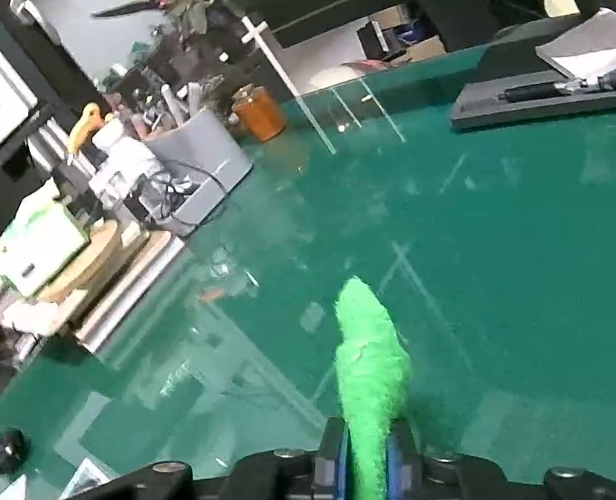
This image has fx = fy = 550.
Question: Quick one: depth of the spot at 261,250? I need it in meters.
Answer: 0.447 m.

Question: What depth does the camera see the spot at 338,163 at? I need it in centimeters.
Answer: The spot at 338,163 sits about 48.7 cm away.

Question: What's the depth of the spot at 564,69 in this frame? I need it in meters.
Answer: The spot at 564,69 sits about 0.350 m away.

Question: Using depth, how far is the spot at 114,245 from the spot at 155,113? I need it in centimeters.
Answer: roughly 16.0 cm

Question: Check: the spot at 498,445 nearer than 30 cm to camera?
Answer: Yes.

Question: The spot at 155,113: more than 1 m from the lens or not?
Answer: No.

